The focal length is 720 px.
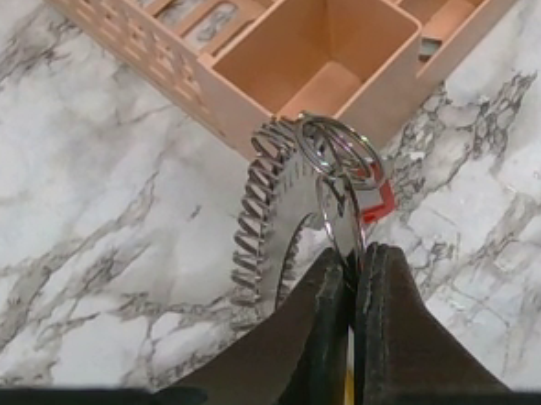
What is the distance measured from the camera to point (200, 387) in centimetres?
8.0

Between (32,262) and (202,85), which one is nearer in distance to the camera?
(202,85)

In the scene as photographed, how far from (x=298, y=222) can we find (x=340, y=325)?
3.42 inches

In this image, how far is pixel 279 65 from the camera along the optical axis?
38.4 cm

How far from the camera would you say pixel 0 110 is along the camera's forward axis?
1.466ft

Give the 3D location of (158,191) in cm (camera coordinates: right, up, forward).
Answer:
(-6.0, 0.6, 41.5)

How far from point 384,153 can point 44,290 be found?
0.195 m

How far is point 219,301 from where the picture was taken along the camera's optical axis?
0.387 metres

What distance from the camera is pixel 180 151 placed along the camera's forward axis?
0.422 metres

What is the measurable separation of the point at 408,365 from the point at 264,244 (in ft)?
0.396

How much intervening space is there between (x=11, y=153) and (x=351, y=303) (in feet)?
1.167

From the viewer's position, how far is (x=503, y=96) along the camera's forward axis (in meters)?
0.411

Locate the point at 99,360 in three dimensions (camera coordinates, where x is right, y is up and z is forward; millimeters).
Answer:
(-84, -79, 384)

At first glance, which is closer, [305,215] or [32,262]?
[305,215]

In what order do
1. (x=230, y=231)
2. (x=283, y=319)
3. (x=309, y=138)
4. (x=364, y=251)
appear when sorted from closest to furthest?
(x=283, y=319), (x=364, y=251), (x=309, y=138), (x=230, y=231)

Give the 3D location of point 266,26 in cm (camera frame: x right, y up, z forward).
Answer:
(-0.1, 8.5, 34.9)

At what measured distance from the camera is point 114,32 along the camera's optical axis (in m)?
0.414

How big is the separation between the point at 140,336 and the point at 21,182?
115mm

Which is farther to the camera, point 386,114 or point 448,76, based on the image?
point 448,76

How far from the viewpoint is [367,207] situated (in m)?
0.155

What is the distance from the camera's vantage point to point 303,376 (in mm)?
84

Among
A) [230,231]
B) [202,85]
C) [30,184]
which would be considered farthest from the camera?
[30,184]

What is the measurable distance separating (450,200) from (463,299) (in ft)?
0.185
